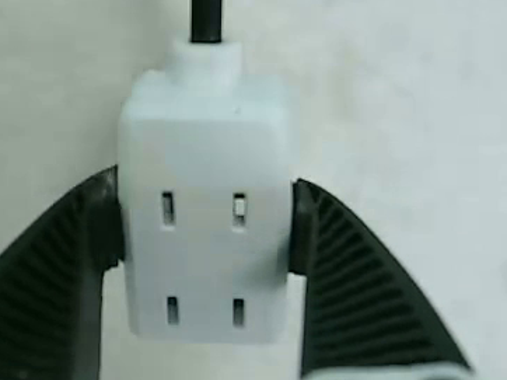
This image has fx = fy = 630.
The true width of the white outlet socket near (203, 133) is 33mm.
